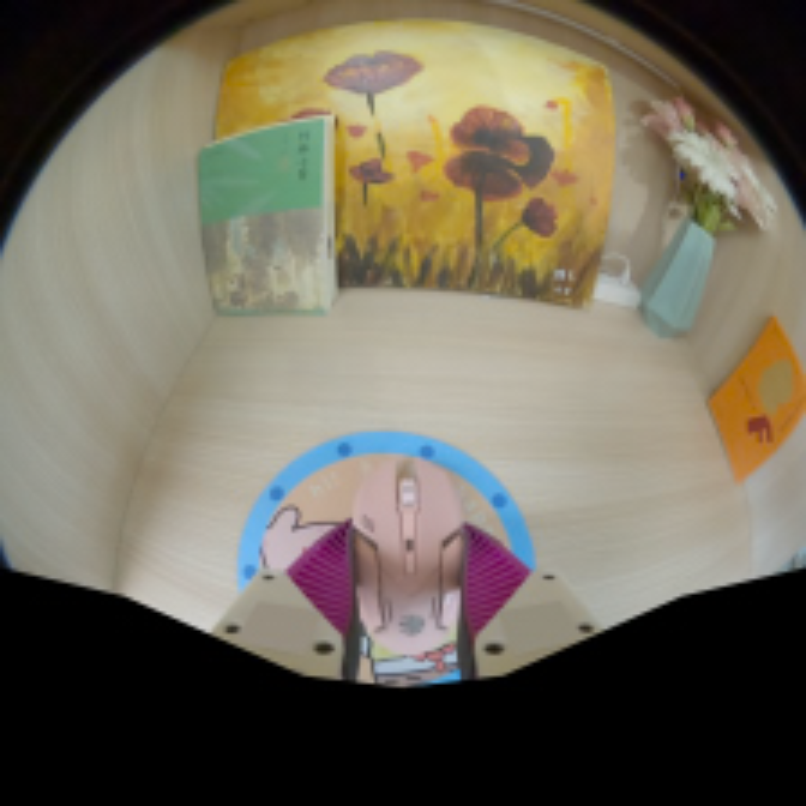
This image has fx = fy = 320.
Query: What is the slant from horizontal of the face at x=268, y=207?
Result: Approx. 77 deg
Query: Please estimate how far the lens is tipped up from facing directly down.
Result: Approx. 37 deg
